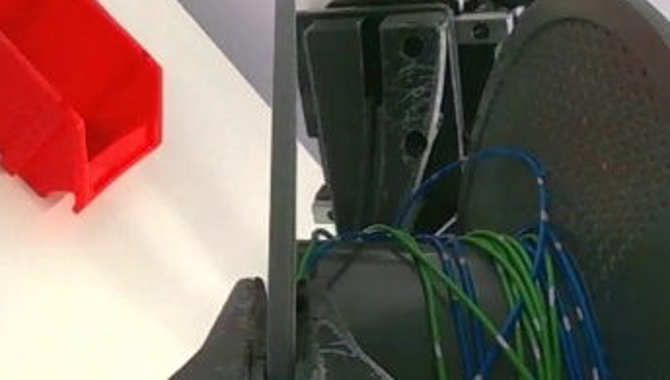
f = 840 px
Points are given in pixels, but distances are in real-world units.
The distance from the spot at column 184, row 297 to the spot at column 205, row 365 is 0.538m.
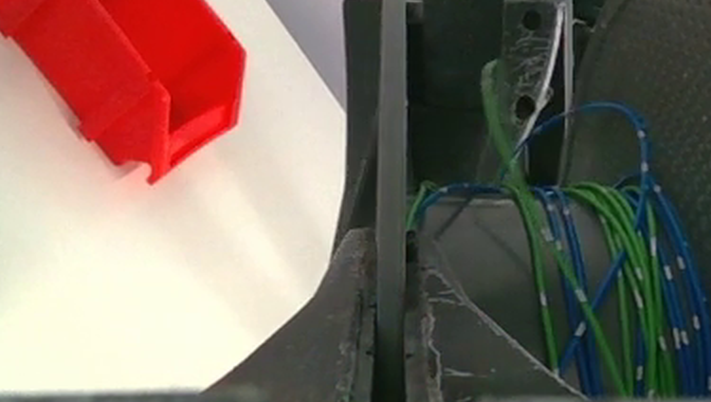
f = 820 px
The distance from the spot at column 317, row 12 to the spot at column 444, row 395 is 0.869m.
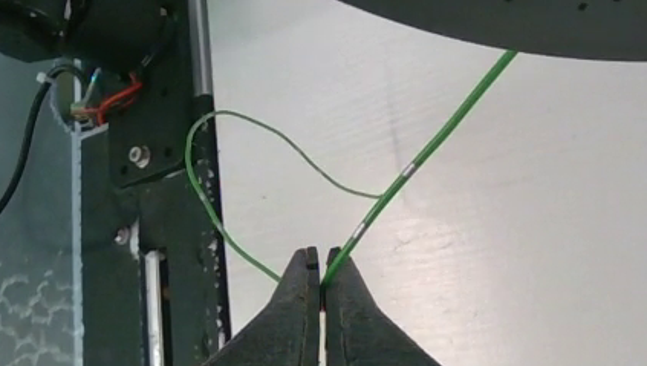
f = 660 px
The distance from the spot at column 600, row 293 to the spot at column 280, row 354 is 0.208m.
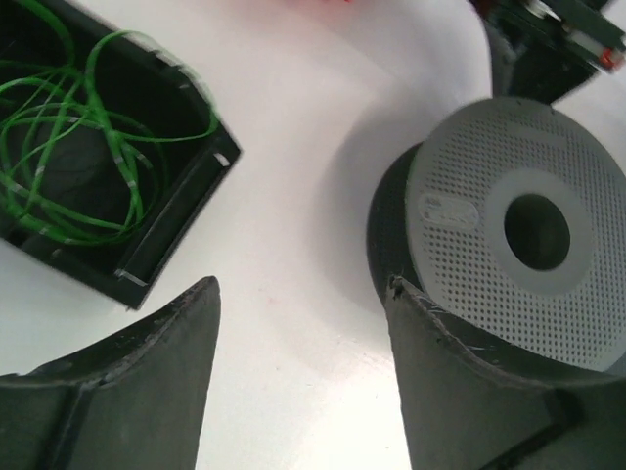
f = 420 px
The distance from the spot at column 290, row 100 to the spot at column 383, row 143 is 0.083m.
